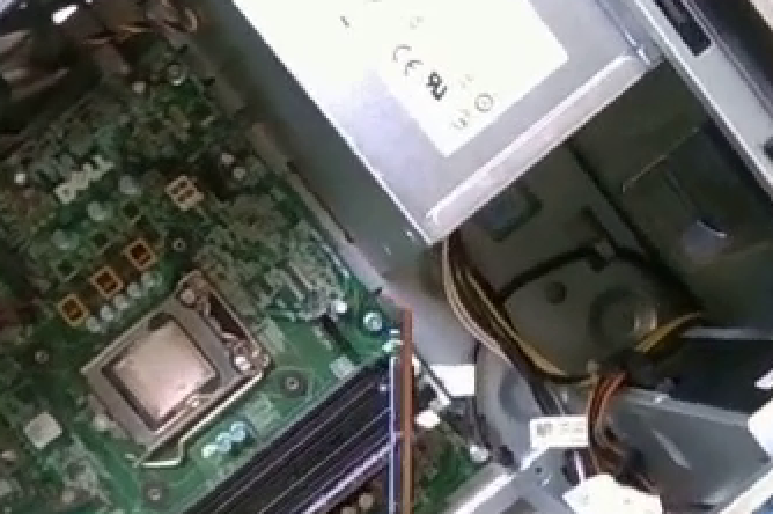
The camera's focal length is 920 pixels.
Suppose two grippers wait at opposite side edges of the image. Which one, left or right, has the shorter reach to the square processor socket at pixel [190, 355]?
left
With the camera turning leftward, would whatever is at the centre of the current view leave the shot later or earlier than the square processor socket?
earlier
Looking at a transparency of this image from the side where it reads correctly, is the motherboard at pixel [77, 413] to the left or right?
left
